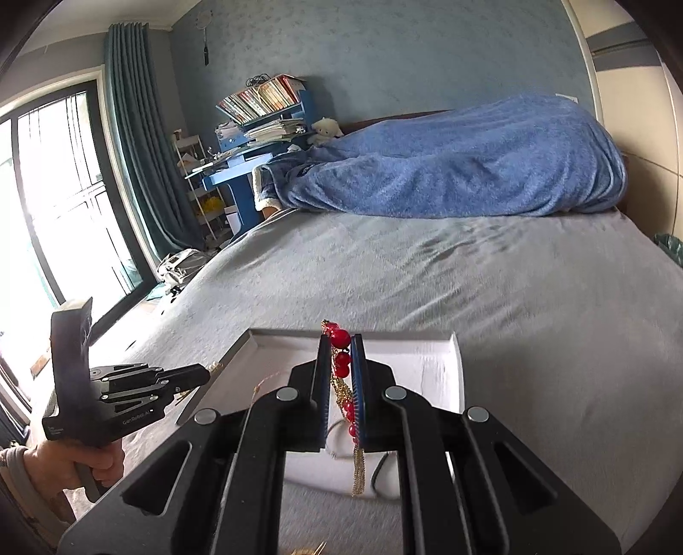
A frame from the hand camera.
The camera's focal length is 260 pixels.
What's the distance between the spot at (484, 316) and the spot at (325, 471)? (in millimetres)
approximately 289 millimeters
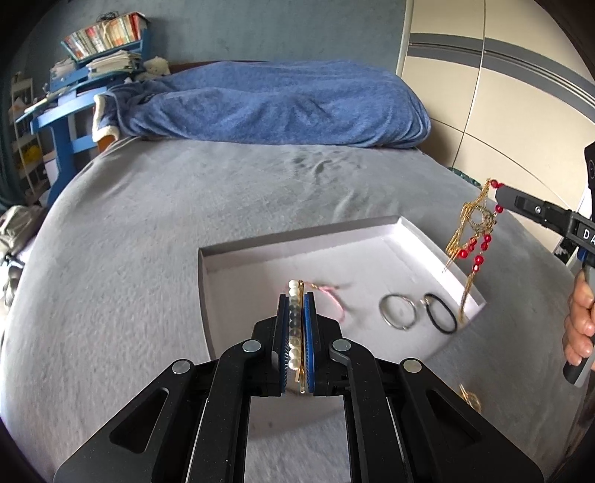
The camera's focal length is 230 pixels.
What's the distance between the spot at (398, 71) and the spot at (217, 145)? (in millimetres)
approximately 1779 millimeters
